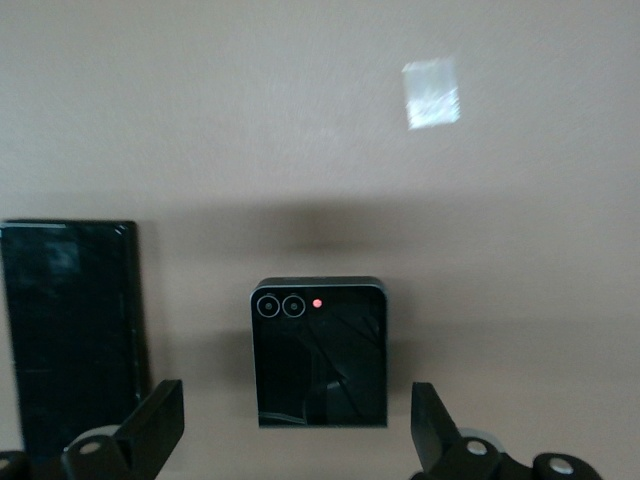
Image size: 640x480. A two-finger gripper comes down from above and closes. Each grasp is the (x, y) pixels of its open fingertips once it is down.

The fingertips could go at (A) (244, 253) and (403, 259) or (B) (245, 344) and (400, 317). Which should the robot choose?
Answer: B

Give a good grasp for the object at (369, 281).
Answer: [[241, 345], [406, 345]]

